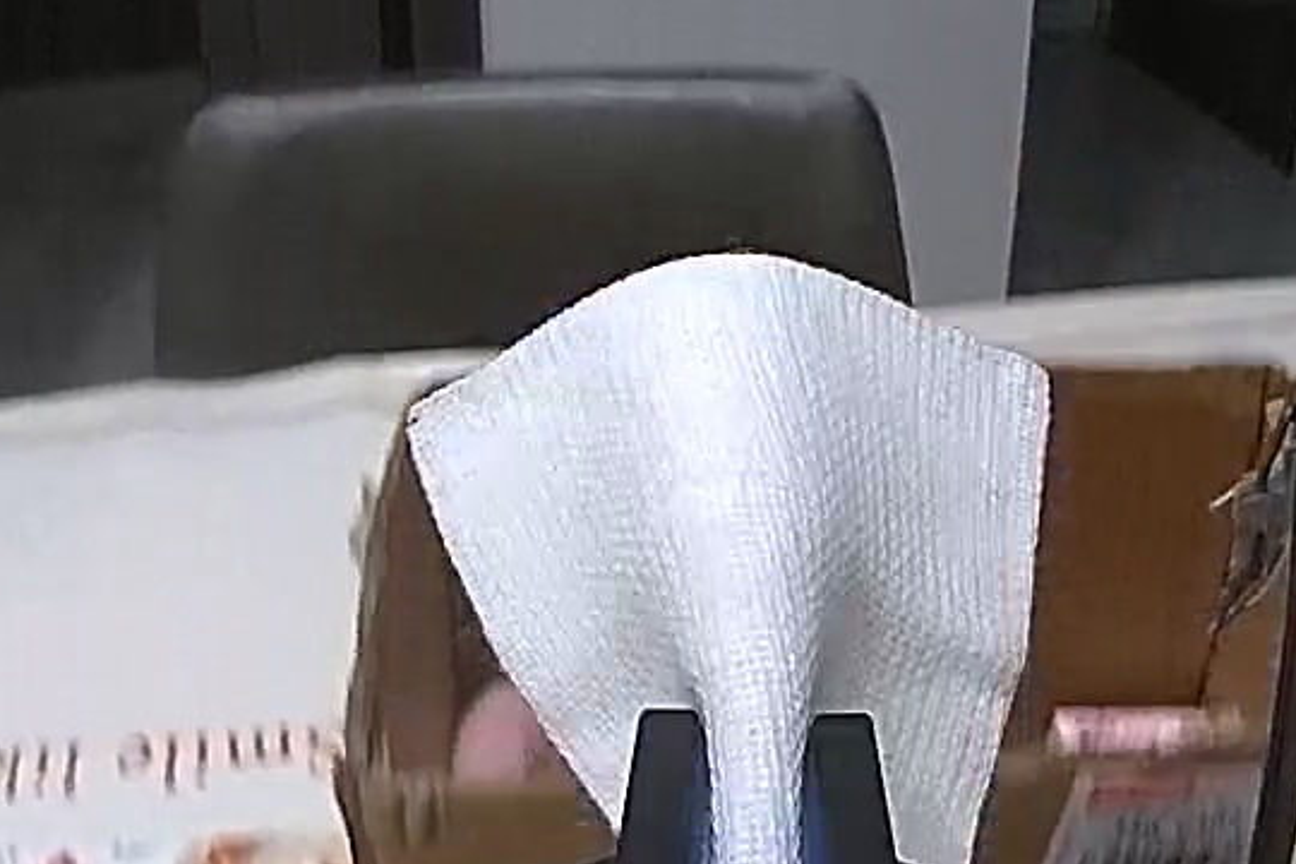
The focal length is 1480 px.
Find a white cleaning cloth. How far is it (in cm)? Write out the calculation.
Pixel: (747, 490)
Edges: (561, 751), (1039, 490)
Size in the image = sqrt((1039 - 561)^2 + (751 - 490)^2) = 545 px
Actual size: about 5.2 cm
Depth = focal length * actual size / size in the image = 1480 * 5.2 / 545 = 14.1 cm
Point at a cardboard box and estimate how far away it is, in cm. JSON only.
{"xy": [1148, 447], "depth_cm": 39.0}
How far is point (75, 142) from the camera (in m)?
2.87
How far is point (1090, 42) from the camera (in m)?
3.69
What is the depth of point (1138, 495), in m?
0.40
